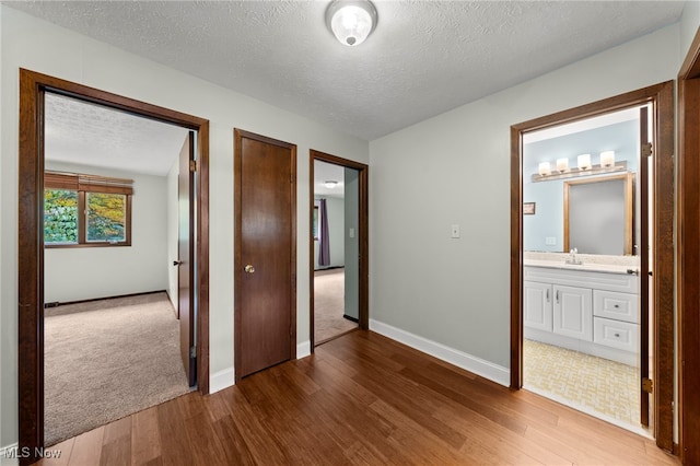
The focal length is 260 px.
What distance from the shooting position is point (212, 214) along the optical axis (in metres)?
2.01

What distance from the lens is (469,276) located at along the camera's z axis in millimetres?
2330

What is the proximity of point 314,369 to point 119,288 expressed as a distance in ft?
15.5

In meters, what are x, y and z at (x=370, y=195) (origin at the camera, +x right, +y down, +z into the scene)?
(0.26, -0.48, 3.25)

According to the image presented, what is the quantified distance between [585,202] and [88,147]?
20.8 feet

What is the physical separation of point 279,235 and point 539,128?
2.30 meters

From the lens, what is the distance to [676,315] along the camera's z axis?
1421 mm

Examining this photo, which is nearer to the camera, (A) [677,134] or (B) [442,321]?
(A) [677,134]

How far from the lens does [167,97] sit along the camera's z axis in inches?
71.2

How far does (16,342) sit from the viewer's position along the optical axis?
1327 mm

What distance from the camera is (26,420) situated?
1.35 m

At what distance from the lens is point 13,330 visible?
1.32 m

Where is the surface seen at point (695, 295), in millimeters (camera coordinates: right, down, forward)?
(1768, 322, 1319)

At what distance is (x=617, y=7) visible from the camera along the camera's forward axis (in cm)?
132

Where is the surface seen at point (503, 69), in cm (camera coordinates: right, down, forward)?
(109, -116, 183)

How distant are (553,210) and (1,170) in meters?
4.60

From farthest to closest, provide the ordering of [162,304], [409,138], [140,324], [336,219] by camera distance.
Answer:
[336,219], [162,304], [140,324], [409,138]

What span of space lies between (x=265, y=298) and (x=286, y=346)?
0.54 m

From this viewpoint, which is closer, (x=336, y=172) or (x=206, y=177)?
(x=206, y=177)

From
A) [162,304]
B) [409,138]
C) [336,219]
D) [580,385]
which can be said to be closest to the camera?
[580,385]

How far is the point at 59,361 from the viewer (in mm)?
2467

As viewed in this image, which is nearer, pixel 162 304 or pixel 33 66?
pixel 33 66

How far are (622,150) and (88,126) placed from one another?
581cm
